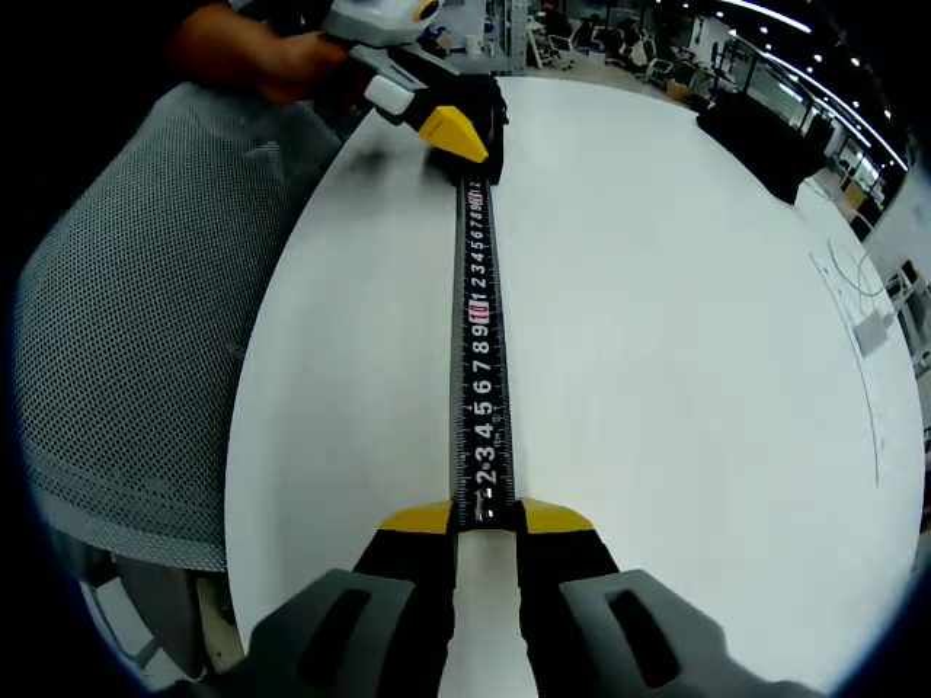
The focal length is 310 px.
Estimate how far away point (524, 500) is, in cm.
10.5
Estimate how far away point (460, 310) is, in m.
0.15
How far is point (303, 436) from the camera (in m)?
0.14
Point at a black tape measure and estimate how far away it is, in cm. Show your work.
Position in the image: (483, 406)
Opposite edges: (453, 354), (506, 353)
Apparent size = sqrt((506 - 453)^2 + (354 - 353)^2) = 53 px
Actual size: about 2.4 cm
Depth = focal length * actual size / apparent size = 310 * 2.4 / 53 = 14.0 cm
